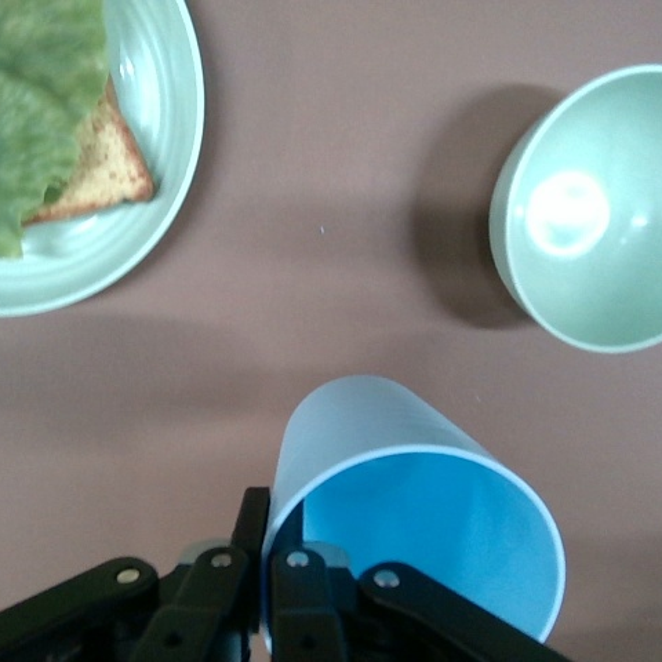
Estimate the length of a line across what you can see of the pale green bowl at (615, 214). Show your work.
Real span ≈ 13.4 cm
Opposite edges: (616, 71), (616, 352)
Apparent span = 352 − 71 = 281 px
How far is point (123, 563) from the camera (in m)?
0.112
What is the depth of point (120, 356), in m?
0.292
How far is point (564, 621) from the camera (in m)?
0.391
